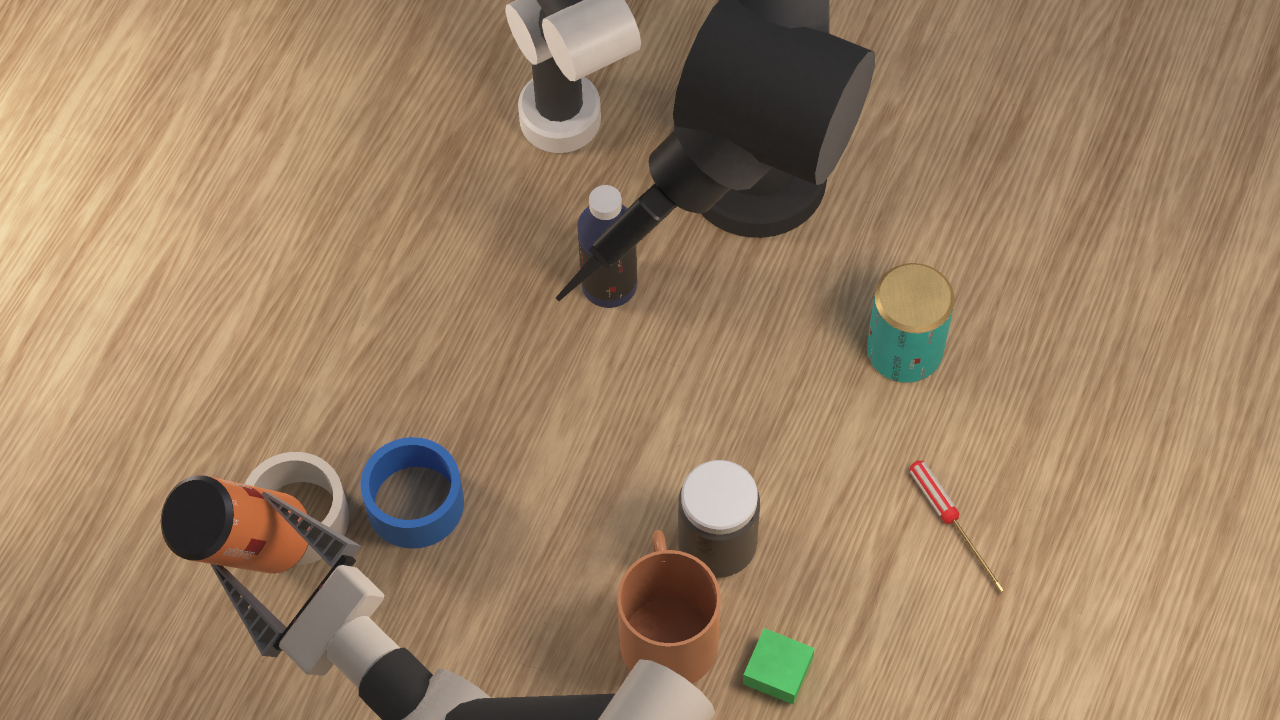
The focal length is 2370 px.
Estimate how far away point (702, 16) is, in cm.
247.8
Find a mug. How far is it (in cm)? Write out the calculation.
Position in the image: (669, 612)
Edge pixels: (618, 604), (719, 609)
Span in the image = sqrt((719 - 618)^2 + (609 - 604)^2) = 101 px
Actual span ≈ 9.2 cm
Distance from the camera = focal length * actual span / span in the image = 2370 * 9.2 / 101 = 215.9 cm
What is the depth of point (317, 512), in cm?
222.3
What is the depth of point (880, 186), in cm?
238.0
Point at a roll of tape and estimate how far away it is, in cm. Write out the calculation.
Position in the image: (400, 460)
Edge pixels: (397, 439), (428, 545)
Span in the image = sqrt((428 - 397)^2 + (545 - 439)^2) = 110 px
Actual span ≈ 10.2 cm
Distance from the camera = focal length * actual span / span in the image = 2370 * 10.2 / 110 = 219.8 cm
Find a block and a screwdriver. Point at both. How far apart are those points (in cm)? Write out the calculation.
Block: pixel (778, 666), depth ≈ 212.1 cm
Screwdriver: pixel (944, 506), depth ≈ 219.8 cm
Difference across the image ≈ 21.0 cm
Depth difference = 219.8 - 212.1 = 7.7 cm
Distance = sqrt(difference across the image^2 + depth difference^2) = sqrt(21.0^2 + 7.7^2) = 22.4 cm
